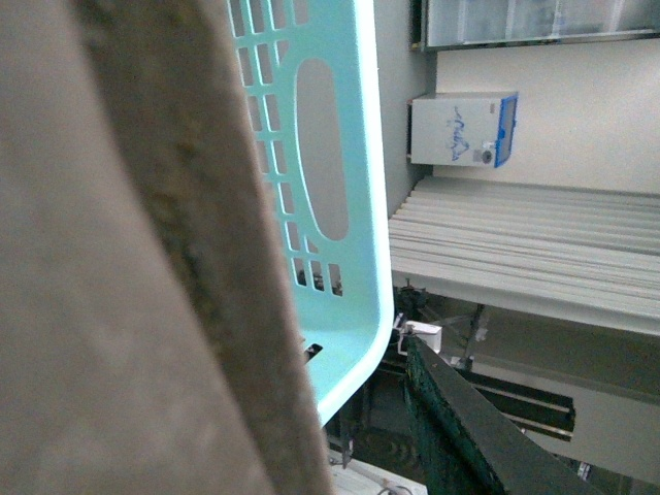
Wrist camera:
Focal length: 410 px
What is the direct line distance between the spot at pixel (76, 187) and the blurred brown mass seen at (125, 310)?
2.3cm
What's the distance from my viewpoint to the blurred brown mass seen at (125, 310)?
7.5cm
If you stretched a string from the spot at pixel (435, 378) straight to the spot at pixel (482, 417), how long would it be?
1.2cm
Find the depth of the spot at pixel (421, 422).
8.6cm
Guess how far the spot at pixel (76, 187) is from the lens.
7.2cm
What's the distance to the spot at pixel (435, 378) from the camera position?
8.1cm
